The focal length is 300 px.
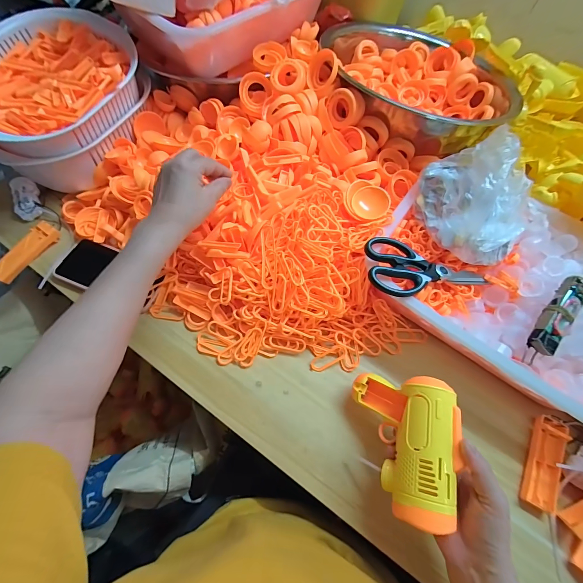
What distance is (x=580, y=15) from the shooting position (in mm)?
627

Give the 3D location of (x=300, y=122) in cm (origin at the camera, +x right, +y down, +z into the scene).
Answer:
(1.5, -26.9, 47.0)

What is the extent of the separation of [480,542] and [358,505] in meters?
0.132

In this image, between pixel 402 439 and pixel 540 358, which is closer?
pixel 402 439

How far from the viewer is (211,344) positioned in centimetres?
43.1

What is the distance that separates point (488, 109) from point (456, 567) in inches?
28.41

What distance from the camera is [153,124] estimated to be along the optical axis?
0.541 meters

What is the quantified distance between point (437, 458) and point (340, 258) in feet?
0.839

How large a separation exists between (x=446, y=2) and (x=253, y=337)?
911 millimetres

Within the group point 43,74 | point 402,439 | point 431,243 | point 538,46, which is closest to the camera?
point 402,439

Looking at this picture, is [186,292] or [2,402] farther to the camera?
[186,292]

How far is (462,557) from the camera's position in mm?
278

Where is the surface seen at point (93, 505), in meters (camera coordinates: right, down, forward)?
(-0.260, 0.282, 0.388)

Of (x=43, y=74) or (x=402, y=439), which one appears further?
(x=43, y=74)

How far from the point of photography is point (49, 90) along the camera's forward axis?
447mm

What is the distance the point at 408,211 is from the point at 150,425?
0.694m

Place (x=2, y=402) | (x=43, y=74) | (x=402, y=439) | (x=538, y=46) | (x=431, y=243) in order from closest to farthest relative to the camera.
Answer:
(x=2, y=402) → (x=402, y=439) → (x=431, y=243) → (x=43, y=74) → (x=538, y=46)

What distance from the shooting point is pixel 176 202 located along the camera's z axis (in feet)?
1.076

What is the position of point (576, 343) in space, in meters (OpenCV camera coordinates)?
(0.382, 0.069, 0.396)

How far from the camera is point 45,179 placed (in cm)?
57.2

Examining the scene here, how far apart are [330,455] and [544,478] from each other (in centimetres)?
26.5

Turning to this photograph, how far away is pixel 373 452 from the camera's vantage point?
38.7 centimetres

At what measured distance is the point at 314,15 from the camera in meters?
0.584
